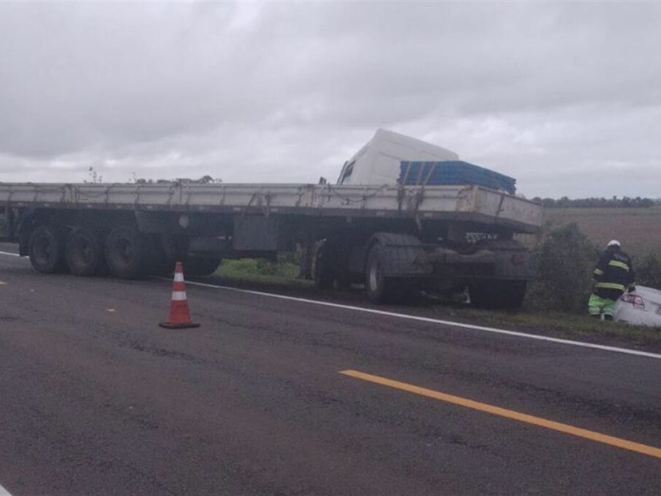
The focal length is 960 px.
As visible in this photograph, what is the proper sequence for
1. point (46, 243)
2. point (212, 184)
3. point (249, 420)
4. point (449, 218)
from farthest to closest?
point (46, 243) > point (212, 184) > point (449, 218) > point (249, 420)

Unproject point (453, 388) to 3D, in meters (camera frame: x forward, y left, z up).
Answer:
(8.21, -1.05, -1.21)

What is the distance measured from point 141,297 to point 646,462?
10941mm

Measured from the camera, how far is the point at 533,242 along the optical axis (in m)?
18.1

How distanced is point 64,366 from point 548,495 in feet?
18.0

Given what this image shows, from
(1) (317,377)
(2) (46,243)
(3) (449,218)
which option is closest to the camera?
(1) (317,377)

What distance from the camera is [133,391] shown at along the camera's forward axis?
27.0 ft

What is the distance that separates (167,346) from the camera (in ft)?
34.4

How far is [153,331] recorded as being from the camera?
11596 millimetres

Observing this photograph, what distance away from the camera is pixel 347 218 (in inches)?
628

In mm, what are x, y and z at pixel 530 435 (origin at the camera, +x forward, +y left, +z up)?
(6726, -1405, -1313)

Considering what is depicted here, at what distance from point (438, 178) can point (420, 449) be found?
9243 millimetres

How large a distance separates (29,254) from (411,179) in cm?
1066

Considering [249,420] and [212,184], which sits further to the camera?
[212,184]

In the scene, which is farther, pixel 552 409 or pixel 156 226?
pixel 156 226

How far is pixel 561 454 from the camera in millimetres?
6266

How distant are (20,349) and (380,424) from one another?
16.2 ft

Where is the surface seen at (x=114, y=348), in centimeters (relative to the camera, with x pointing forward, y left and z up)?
(1035, 234, -109)

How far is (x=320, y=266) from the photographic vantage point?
58.1 ft

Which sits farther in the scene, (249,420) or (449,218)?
(449,218)

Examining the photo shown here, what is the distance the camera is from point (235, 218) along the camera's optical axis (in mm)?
18186

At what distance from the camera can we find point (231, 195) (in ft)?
58.5

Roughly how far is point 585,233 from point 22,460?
614 inches
